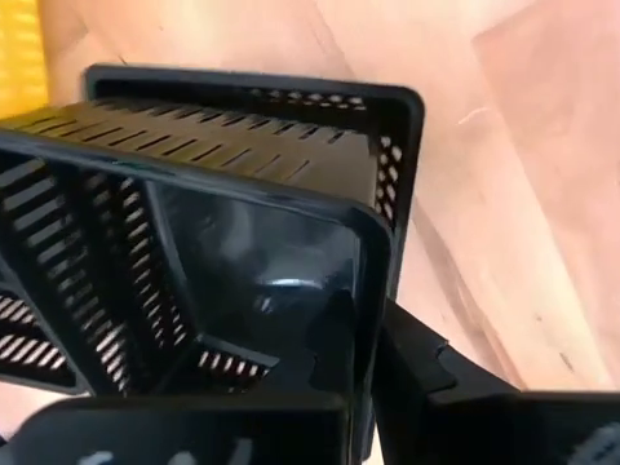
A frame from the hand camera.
What's the distance to the surface at (527, 366) from the camera position? Use a full sentence.
In camera coordinates, the surface at (527, 366) has a depth of 21.0 cm.
How far does the surface at (504, 388) lie from the point of view of this shot? Use a full sentence.
Measured from the camera, the surface at (504, 388) is 5.9 cm away.
Which is closer: the surface at (601, 218), the surface at (407, 385)? Use a full sentence.
In this photo, of the surface at (601, 218) and the surface at (407, 385), the one closer to the camera is the surface at (407, 385).
